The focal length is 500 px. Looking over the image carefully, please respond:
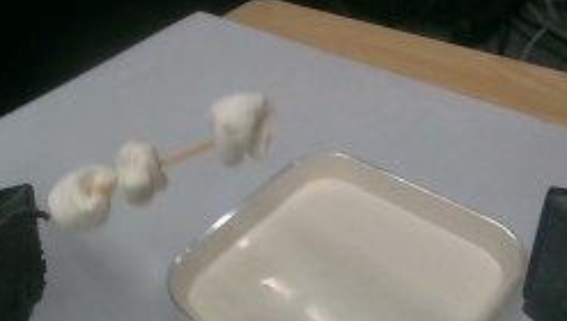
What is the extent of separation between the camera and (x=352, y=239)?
30.3 cm

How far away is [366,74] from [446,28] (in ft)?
4.210

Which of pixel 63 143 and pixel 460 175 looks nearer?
pixel 460 175

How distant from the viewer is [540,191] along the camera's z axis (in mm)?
318

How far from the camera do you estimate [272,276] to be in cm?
28.9

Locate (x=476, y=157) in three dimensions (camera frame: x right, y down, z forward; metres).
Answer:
(0.127, -0.002, 0.347)

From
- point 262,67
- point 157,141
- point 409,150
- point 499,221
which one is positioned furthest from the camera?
point 262,67

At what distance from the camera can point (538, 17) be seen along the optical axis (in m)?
1.741

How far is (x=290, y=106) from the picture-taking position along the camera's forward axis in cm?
42.2

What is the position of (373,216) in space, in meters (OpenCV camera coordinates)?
(0.054, 0.035, 0.315)

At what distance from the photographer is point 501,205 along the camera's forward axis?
0.313m

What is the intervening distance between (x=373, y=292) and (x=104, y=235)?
0.600 ft

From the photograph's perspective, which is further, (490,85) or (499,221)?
(490,85)

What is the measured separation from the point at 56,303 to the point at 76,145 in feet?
0.555

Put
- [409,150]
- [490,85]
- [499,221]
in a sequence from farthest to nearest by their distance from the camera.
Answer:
[490,85], [409,150], [499,221]

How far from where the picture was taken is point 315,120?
0.403 meters

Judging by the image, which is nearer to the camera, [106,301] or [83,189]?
[83,189]

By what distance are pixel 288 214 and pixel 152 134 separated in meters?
0.159

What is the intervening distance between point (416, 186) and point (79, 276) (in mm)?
218

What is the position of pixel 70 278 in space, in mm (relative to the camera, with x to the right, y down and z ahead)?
(-138, 76, 307)

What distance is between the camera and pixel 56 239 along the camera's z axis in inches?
13.18

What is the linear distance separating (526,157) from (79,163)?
33.1 cm

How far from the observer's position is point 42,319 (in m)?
0.284
